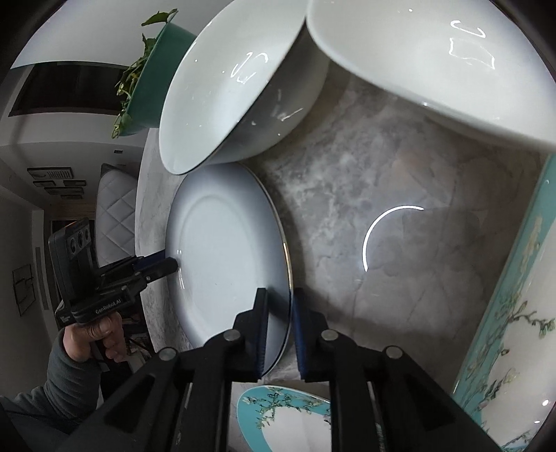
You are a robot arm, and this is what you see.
Operator: How far does the camera sit from the spot at pixel (445, 290)?
Robot: about 78 millimeters
Operator: In this photo, does the spot at pixel (258, 190) lie less than 60 millimeters from the point the shot was taken from?
Robot: no
Operator: How far does the spot at pixel (373, 293) lie from the point of view of this shot?
Robot: about 103 millimeters
Operator: What depth does the camera see the spot at pixel (287, 213) at?
Robot: about 141 millimeters
Operator: Does the spot at pixel (136, 241) lie farther from the camera than the spot at pixel (377, 235)?
Robot: yes
